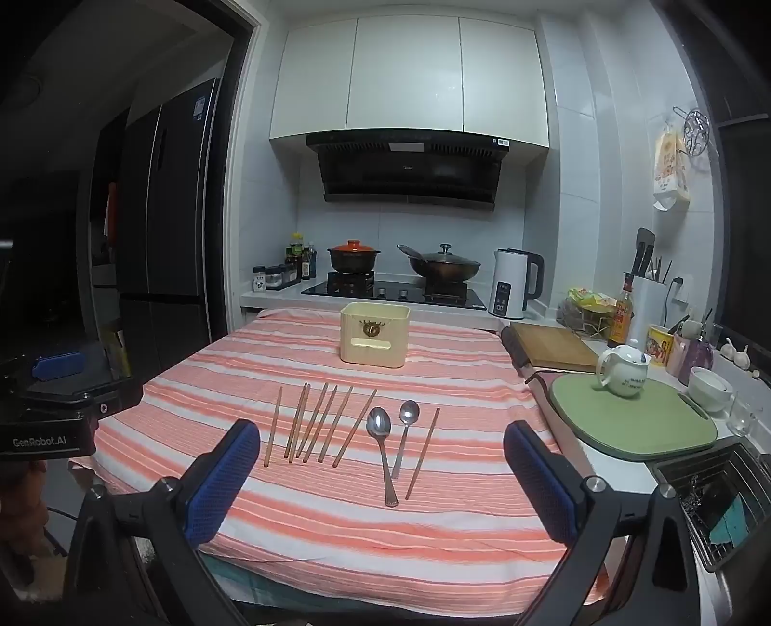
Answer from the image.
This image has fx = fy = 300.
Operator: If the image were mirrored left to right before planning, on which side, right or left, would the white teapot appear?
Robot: left
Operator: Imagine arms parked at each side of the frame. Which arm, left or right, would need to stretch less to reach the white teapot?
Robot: right
